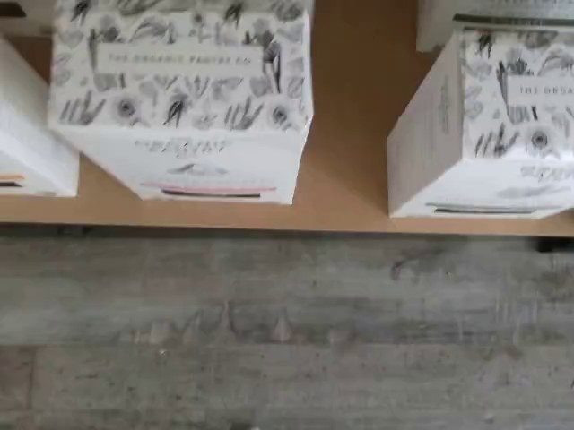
The Euclidean distance from the spot at column 547, row 209 to the bottom shelf at column 352, row 134 measures 15.7 centimeters.
Between the white box at column 484, row 134 and the spot at column 15, row 411, the greater distance from the camera belongs to the spot at column 15, row 411.
In camera coordinates, the spot at column 413, row 148 has a depth of 34.3 centimeters.
In this photo, of the bottom shelf at column 352, row 134 and the reddish strip at column 215, row 190, the more distant one is the bottom shelf.
